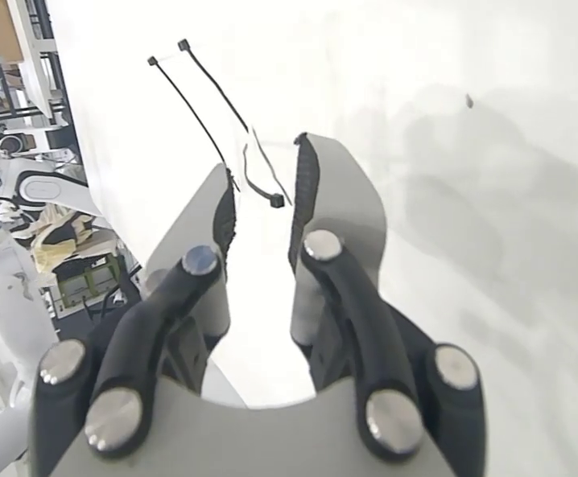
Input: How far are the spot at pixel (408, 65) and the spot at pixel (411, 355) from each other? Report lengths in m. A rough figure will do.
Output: 0.09 m.
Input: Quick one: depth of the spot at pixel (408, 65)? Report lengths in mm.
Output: 110 mm.
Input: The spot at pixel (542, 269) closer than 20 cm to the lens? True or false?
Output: True.
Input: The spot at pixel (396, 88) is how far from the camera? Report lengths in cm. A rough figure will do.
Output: 12 cm.
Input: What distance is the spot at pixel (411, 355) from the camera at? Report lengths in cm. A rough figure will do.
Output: 8 cm.
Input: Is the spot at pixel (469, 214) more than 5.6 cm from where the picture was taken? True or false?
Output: True.
